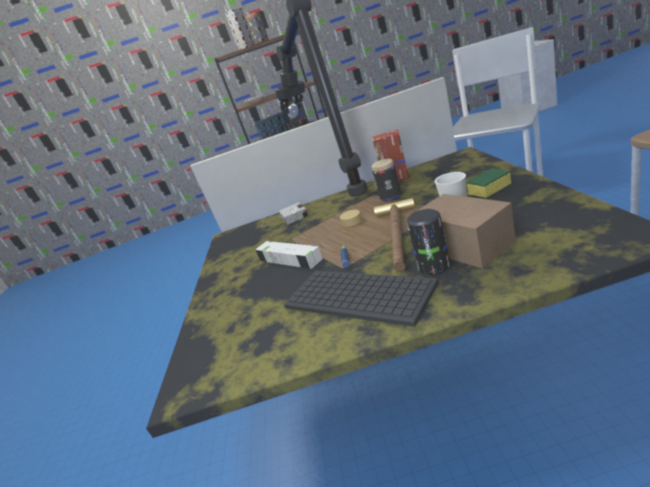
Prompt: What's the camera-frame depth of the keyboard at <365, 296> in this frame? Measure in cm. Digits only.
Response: 79.2

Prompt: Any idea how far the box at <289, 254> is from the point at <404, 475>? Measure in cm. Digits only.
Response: 70.0

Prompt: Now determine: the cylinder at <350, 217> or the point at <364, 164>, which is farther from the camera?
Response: point at <364, 164>

